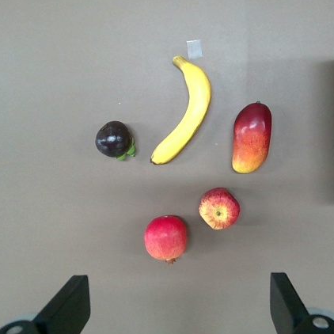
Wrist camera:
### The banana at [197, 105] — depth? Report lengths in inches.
19.9in.

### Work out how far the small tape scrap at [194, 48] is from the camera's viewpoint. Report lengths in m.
0.522m.

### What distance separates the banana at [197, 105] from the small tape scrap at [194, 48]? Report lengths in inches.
4.0in.

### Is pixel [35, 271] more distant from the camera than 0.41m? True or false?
True.

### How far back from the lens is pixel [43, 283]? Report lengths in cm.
65.2cm.

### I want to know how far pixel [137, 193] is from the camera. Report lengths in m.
0.586m.

